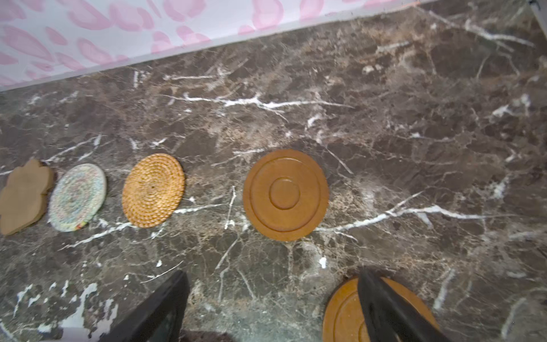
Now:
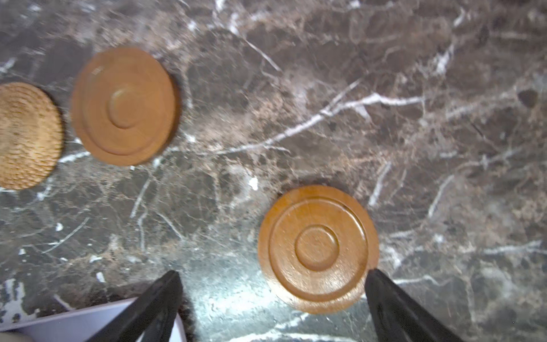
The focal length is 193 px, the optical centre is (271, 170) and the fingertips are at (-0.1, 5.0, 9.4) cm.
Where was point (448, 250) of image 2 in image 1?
out of view
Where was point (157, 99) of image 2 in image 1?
[256, 179]
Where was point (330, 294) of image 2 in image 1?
out of view
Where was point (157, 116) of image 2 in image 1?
[253, 193]
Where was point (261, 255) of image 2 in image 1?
[326, 335]
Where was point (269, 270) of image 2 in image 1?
out of view
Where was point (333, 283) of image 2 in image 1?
out of view
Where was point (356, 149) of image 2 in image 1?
[419, 251]
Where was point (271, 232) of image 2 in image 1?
[337, 314]
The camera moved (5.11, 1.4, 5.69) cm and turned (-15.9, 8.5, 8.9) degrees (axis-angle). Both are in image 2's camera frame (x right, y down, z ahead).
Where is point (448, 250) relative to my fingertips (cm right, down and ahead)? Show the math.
In image 1: out of view, so can't triangulate
Depth by eye ≈ 17.7 cm
Right of the camera ≈ 16.3 cm
Down from the camera ≈ 6.9 cm
Offset = (right, down, depth) - fingertips = (16.3, 6.9, 17.7) - (-0.1, 5.0, 9.4) = (16.4, 1.9, 8.3) cm
Between the fingers? no
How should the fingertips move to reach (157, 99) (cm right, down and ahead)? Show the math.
In image 1: (256, 179)
Lens distortion: small
Without the rotation = (256, 179) rotated by (15.9, -8.5, -8.9) degrees = (223, 129)
Shift in x = 223 - 157 = 66 px
Pixels from centre = 223 - 271 = -48 px
Depth = (focal length × move right - pixels from centre × move ahead) / shift = (193 × 5.11 - (-48) × 5.69) / 66 = (986.23 - (-273.12)) / 66 = 1259.35 / 66 = 19.1 cm
Right of the camera ≈ -11.4 cm
Down from the camera ≈ -6.7 cm
Offset = (right, down, depth) - fingertips = (-11.4, -6.7, 19.1) - (-0.1, 5.0, 9.4) = (-11.3, -11.7, 9.7) cm
Between the fingers? no
